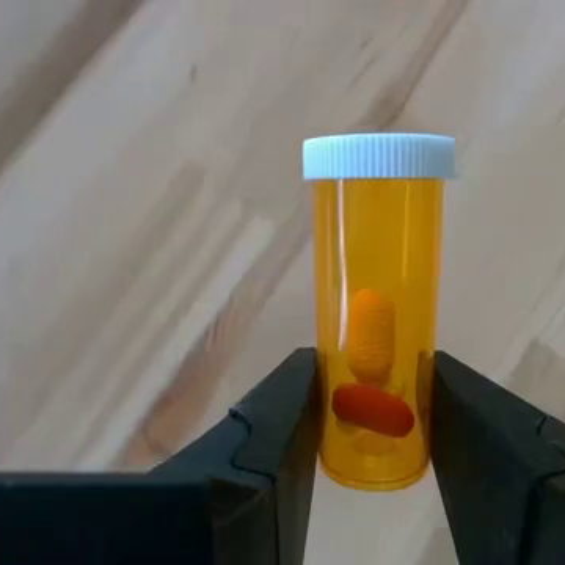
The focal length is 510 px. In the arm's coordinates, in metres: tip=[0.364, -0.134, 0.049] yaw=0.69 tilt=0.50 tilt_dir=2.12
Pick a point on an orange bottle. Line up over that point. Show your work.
Orange bottle: pixel (375, 306)
Spot straight below the gripper: (380, 375)
Gap right in the picture ≈ -0.004 m
Gap up in the picture ≈ 0.012 m
Picture right, in the arm's axes = (cos(yaw), sin(yaw)) = (cos(0.69), sin(0.69)) = (0.771, 0.637)
Picture up, in the arm's axes = (-sin(yaw), cos(yaw)) = (-0.637, 0.771)
Move = gap right · picture right + gap up · picture up = -0.004 · (0.771, 0.637) + 0.012 · (-0.637, 0.771) = (-0.011, 0.007) m
New position = tip + move = (0.364, -0.134) + (-0.011, 0.007) = (0.353, -0.127) m
Length of the move = √((-0.011)² + 0.007²) = 0.013 m
Already lined up (within 0.02 m)? 0.013 < 0.02, so yes
